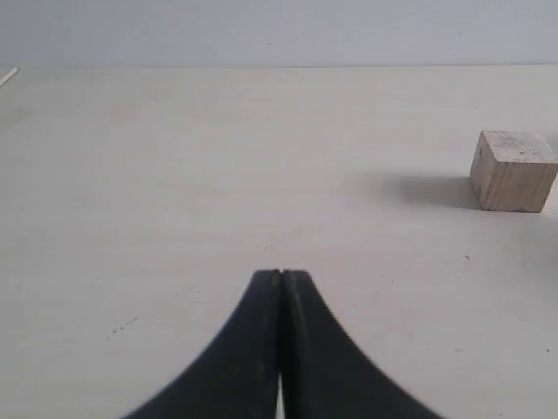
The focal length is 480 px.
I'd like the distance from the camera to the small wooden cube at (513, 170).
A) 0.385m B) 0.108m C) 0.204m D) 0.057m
A
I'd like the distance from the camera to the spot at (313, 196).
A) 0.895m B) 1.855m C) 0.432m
C
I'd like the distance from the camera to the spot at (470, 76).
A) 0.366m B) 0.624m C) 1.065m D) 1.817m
B
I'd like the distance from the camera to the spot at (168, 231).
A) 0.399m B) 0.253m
A
